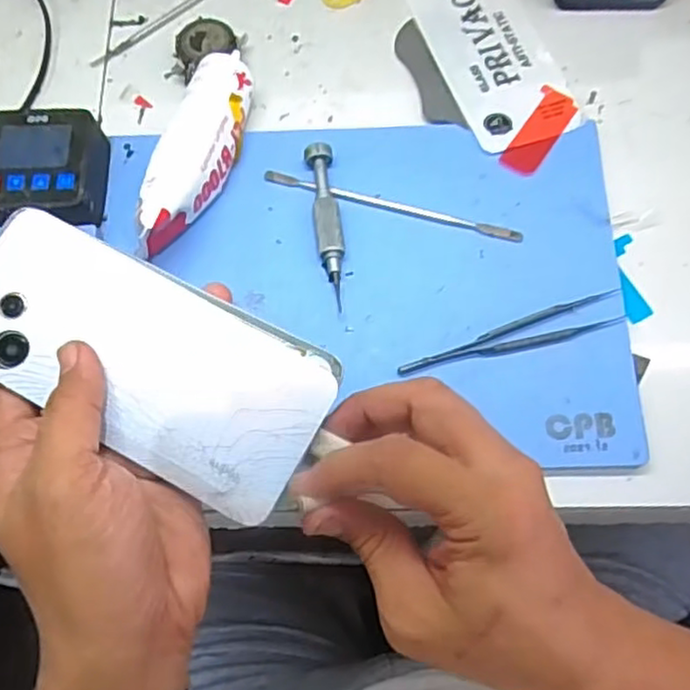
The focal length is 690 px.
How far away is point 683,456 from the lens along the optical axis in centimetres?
37.4

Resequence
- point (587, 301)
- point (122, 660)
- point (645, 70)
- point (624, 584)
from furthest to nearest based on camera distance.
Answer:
point (624, 584)
point (645, 70)
point (587, 301)
point (122, 660)

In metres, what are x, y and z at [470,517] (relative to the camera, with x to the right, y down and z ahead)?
(0.045, 0.062, 0.247)

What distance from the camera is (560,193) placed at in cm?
42.0

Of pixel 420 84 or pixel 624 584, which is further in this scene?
pixel 624 584

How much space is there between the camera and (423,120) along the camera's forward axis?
1.466ft

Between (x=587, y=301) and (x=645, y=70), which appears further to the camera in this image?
(x=645, y=70)

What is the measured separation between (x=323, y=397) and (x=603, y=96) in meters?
0.301

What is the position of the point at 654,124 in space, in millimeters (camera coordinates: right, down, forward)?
(200, -142, 443)

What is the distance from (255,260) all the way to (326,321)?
60mm

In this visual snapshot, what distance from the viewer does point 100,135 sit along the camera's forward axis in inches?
17.06

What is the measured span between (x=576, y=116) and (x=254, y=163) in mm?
208

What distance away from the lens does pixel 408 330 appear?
0.397m

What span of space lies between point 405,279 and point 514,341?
0.242 feet

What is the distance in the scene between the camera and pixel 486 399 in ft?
1.246

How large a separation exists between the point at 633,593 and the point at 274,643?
28.3 cm

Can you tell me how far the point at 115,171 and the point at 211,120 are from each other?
7.9 centimetres

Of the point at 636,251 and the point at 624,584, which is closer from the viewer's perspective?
the point at 636,251

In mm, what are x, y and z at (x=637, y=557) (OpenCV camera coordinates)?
(228, 166, 533)

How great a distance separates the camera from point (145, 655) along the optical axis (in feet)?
0.840

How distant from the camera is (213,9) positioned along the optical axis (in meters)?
0.485

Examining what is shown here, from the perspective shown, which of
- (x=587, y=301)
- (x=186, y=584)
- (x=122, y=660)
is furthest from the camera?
(x=587, y=301)

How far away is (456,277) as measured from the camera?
0.406 meters
